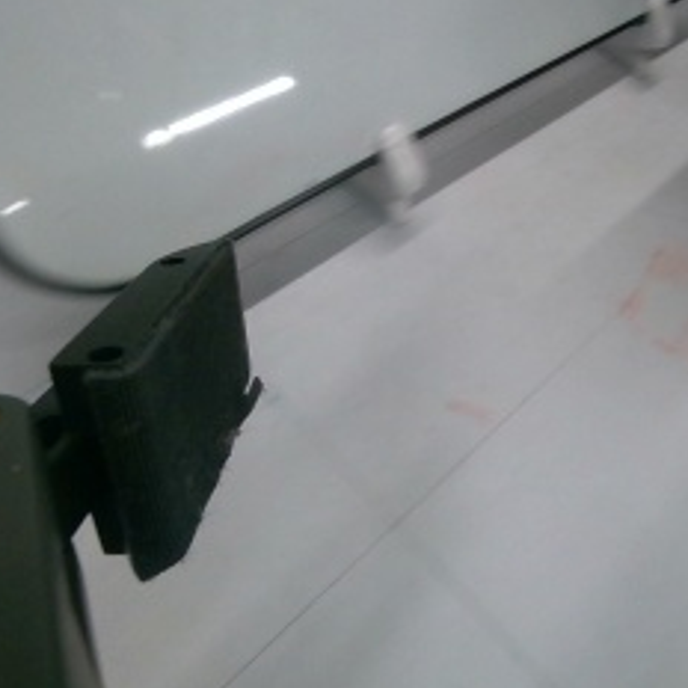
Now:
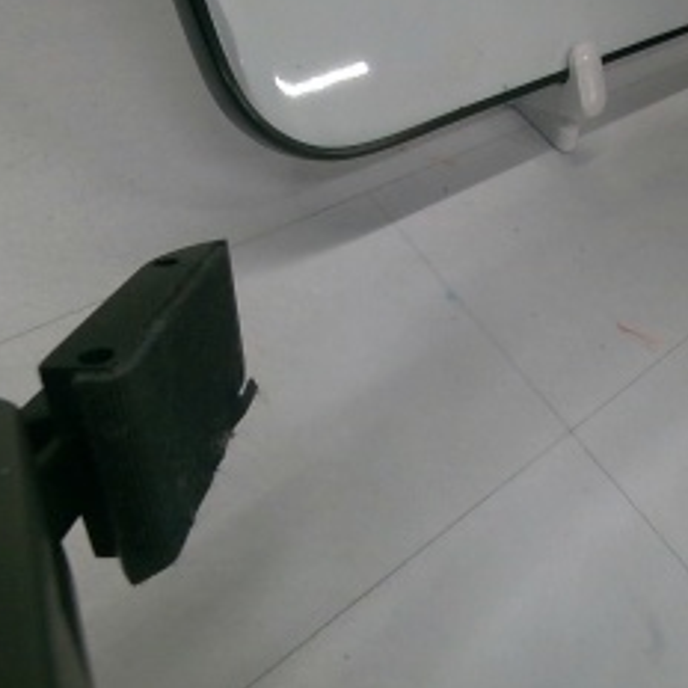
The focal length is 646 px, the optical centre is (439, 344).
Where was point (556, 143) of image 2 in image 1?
[389, 216]
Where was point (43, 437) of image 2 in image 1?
on the gripper
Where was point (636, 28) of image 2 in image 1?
[451, 97]
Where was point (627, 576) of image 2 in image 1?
[450, 666]
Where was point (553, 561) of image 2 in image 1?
[374, 663]
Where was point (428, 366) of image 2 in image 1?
[250, 477]
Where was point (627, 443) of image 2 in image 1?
[454, 526]
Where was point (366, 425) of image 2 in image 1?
hidden
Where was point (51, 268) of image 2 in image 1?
out of view
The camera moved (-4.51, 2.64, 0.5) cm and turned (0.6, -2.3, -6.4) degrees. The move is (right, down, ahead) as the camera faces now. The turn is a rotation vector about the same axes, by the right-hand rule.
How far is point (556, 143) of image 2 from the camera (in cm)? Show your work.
In image 1: (389, 216)
Lens distortion: small
Without the rotation = (389, 216) rotated by (-0.6, 2.3, 6.4) degrees = (429, 220)
Disparity in x = 429 − 556 = -127 px
Pixels from centre = 429 − 439 = -10 px
Depth = (focal length × move right − pixels from centre × move ahead) / disparity = (646 × (-4.51) − (-10) × 0.5) / (-127) = (-2913.46 − (-5)) / (-127) = -2908.46 / (-127) = 22.9 cm
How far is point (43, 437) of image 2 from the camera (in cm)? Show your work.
In image 1: it moves with the camera, so can't triangulate
Depth by eye ≈ 7.3 cm
